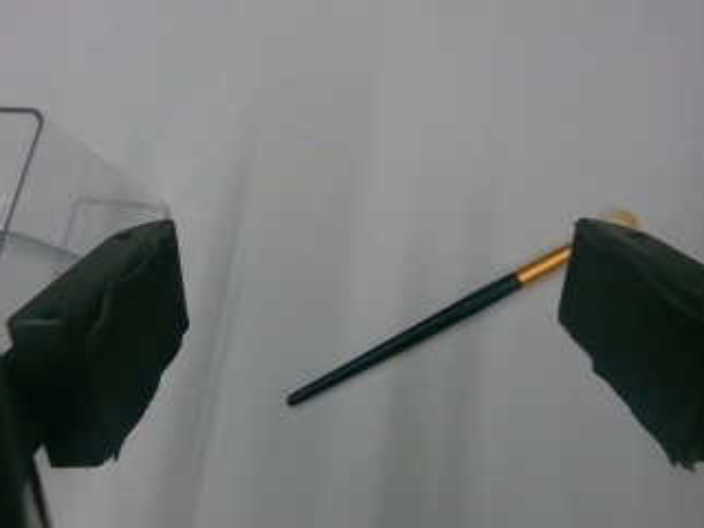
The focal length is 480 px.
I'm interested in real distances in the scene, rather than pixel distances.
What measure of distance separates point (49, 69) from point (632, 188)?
1.061 feet

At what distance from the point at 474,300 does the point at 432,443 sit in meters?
0.06

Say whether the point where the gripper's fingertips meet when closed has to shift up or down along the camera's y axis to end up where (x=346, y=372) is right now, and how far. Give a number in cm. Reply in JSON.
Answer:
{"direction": "down", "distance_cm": 4.5}

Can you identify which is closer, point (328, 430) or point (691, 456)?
point (691, 456)

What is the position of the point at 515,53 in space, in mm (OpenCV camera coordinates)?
(79, -102, 232)

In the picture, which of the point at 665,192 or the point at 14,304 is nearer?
the point at 14,304

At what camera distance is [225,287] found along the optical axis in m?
0.23

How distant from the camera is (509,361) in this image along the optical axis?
197mm

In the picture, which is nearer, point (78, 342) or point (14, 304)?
point (78, 342)

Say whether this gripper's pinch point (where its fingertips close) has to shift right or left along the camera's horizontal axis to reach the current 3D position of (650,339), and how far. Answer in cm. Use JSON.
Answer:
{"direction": "right", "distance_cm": 3.3}

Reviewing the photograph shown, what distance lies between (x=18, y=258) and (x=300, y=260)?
0.362 feet

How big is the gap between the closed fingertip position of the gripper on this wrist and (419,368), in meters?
0.10

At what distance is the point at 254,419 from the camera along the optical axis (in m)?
0.21

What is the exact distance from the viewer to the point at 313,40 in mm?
254

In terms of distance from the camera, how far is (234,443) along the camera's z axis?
8.15 inches

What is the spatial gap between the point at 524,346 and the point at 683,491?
7.3 centimetres

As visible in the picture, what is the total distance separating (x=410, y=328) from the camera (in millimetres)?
205

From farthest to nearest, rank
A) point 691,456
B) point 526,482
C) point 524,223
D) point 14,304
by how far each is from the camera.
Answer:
point 524,223 → point 526,482 → point 14,304 → point 691,456

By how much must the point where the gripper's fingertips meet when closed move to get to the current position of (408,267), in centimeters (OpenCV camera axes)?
(1.8, -0.1, 10.3)

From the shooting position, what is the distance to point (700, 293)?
5.8 centimetres

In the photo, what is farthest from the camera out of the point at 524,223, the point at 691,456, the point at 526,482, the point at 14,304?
the point at 524,223

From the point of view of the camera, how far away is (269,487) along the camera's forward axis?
0.20 metres

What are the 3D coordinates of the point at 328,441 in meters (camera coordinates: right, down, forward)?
(-0.010, 0.075, 0.201)

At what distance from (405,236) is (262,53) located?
131 mm

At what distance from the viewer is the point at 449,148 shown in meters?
0.23

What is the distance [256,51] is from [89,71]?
0.342ft

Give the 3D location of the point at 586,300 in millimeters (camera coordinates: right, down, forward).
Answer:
(37, 6, 77)
